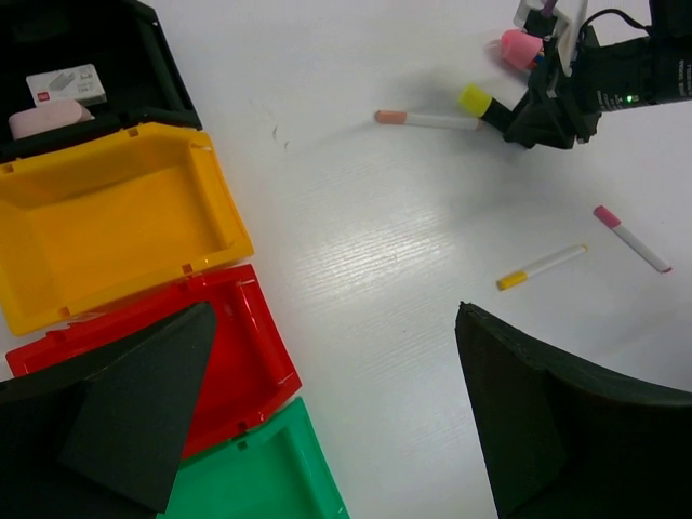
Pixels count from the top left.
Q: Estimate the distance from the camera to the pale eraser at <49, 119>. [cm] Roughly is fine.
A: around 34 cm
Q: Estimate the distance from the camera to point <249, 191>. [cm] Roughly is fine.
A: around 42 cm
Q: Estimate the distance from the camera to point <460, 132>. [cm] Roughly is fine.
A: around 48 cm
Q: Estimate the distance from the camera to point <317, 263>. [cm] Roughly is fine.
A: around 42 cm
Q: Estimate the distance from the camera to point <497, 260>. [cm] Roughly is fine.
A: around 47 cm
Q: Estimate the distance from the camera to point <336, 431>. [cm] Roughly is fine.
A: around 41 cm
